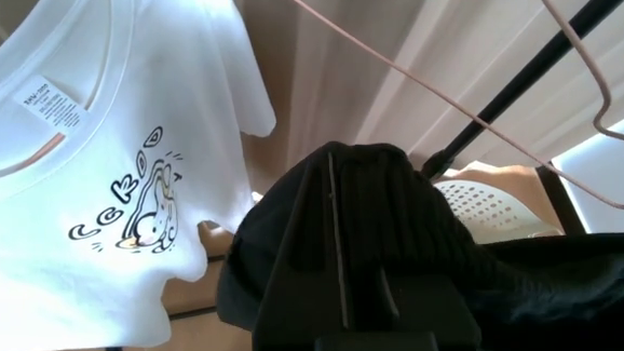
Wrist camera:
Does point (325, 126) sit beyond the 220 centimetres mark from the camera?
[A] Yes
[B] No
[B]

Work out how far point (102, 10) is from point (325, 126).
[A] 37.7 centimetres
[B] 69.6 centimetres
[B]

Depth order question: does point (164, 40) come after point (63, 268) going away from the camera?
[A] No
[B] Yes
[A]

Point (164, 40) from point (394, 137), distance?
[A] 83.9 centimetres
[B] 143.8 centimetres
[A]

Does point (356, 109) lie farther from the camera than point (394, 137)?
[A] Yes
[B] No
[B]

which of point (102, 10) and point (213, 260) does the camera see from farther away
[A] point (213, 260)
[B] point (102, 10)
[A]

